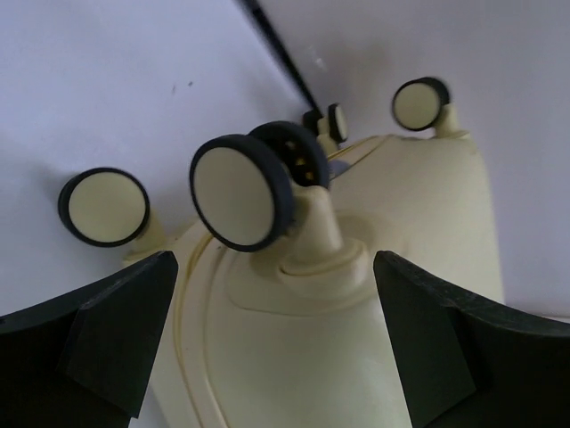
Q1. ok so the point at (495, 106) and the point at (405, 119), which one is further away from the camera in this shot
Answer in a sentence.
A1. Of the point at (495, 106) and the point at (405, 119), the camera is farther from the point at (495, 106).

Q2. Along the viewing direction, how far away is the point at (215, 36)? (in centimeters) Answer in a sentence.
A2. The distance between the lens and the point at (215, 36) is 36.5 cm.

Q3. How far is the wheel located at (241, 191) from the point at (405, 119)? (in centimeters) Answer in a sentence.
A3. The wheel located at (241, 191) and the point at (405, 119) sit about 26.1 cm from each other.

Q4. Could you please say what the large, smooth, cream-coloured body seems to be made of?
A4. It seems to be made of hard plastic.

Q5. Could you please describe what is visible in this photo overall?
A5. A large, smooth, cream-coloured object that looks like a hard-shell suitcase lies against a plain pale background, with its dark-rimmed wheels in view. Two dark gripper fingers reach in from the lower left and lower right. The image is dim and slightly blurry.

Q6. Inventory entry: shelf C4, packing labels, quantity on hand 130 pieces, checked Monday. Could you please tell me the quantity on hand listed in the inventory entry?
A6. 130 pieces

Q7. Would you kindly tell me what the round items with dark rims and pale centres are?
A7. They are wheels.

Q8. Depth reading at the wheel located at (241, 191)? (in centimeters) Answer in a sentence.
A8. The distance from the camera to the wheel located at (241, 191) is 15.8 cm.

